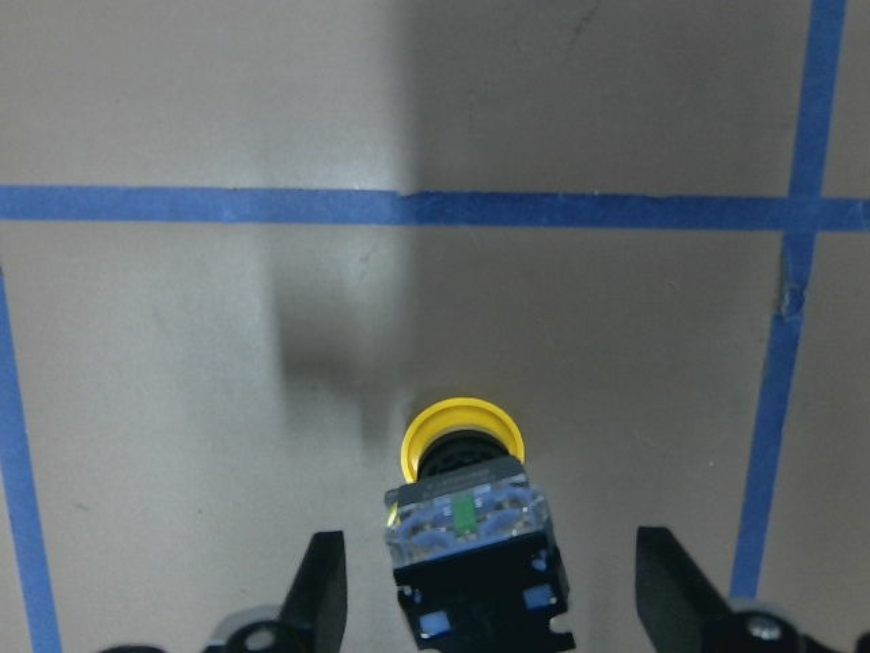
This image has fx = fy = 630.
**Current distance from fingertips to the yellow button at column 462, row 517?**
2.6 cm

